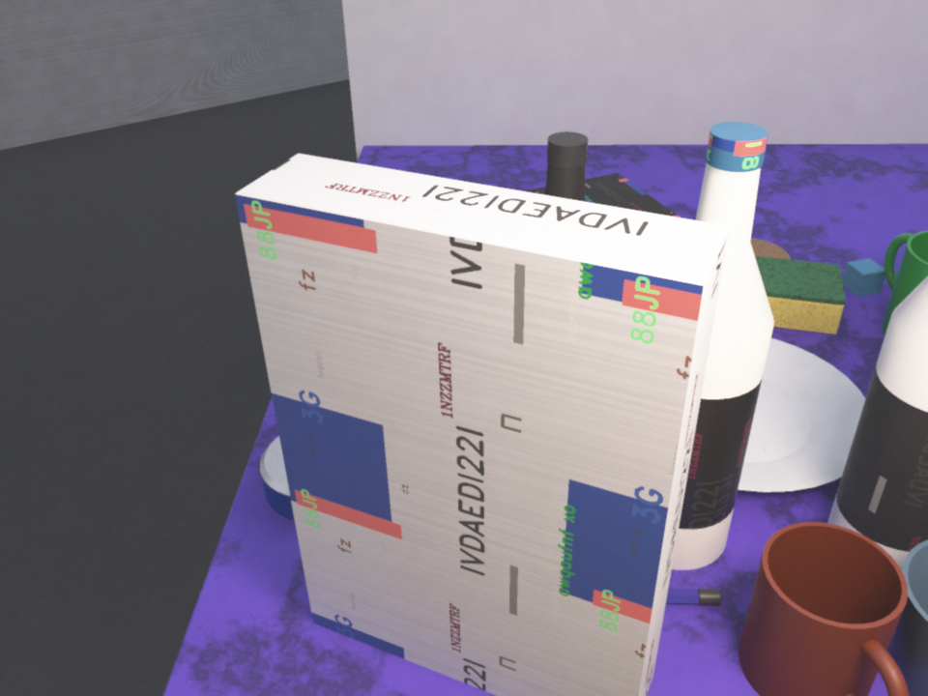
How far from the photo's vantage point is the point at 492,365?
15.15 inches

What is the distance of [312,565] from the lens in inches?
20.95

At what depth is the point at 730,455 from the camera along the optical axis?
54.7 centimetres

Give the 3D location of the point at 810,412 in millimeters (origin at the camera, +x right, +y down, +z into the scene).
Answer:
(293, 54, 732)

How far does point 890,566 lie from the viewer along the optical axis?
19.44 inches

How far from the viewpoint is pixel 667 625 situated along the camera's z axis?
56.2 cm

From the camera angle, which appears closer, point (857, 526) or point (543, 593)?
point (543, 593)

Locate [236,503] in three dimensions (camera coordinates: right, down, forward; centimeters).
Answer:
(-17.4, 11.9, 66.3)

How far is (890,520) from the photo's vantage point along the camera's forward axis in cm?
55.1

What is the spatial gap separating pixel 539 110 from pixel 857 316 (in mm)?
553

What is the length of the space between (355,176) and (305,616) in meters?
0.312

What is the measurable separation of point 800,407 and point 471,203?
471 millimetres

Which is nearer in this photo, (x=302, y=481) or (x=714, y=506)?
(x=302, y=481)

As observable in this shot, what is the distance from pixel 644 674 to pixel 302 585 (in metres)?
0.246

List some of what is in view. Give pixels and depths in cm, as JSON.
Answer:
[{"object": "box", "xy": [482, 415], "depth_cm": 40.3}]

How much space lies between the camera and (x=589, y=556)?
423 millimetres

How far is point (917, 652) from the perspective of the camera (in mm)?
489

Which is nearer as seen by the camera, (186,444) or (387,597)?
(387,597)
